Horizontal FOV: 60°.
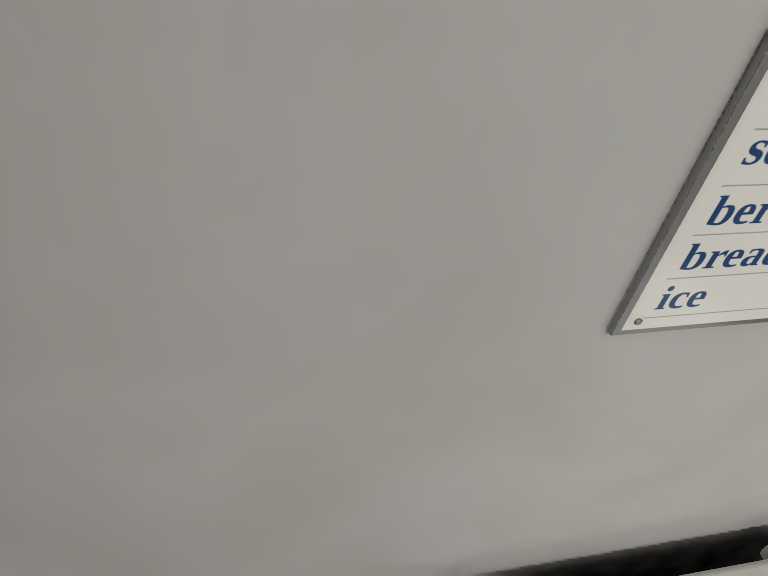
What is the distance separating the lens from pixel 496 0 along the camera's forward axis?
1.223ft

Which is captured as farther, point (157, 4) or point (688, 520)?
point (688, 520)

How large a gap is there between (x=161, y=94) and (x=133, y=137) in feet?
0.108

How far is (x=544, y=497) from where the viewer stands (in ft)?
2.843

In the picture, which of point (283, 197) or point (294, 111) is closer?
point (294, 111)

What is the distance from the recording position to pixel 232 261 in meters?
0.469

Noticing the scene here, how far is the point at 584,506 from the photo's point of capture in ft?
3.004

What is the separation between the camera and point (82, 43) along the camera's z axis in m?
0.343

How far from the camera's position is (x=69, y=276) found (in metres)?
0.448

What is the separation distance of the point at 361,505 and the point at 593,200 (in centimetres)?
45.7

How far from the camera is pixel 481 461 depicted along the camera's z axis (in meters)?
0.759

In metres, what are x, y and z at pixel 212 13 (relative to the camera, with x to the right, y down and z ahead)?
(-0.088, -0.141, 0.346)

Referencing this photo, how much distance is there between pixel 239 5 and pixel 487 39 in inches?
5.55

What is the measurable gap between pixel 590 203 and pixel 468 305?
0.127 metres

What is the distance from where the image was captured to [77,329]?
484 millimetres

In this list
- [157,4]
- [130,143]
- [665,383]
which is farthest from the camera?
[665,383]

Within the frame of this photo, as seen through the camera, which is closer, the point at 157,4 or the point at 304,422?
the point at 157,4

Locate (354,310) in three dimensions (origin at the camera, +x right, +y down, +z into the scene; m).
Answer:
(-0.023, 0.018, 0.532)

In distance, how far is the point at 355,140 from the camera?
1.374ft

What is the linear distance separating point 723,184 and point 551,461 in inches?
16.17

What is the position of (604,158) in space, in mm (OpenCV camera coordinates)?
(155, -91, 473)

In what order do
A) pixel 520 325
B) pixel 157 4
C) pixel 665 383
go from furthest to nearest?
pixel 665 383
pixel 520 325
pixel 157 4

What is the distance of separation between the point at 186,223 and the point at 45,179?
85 mm
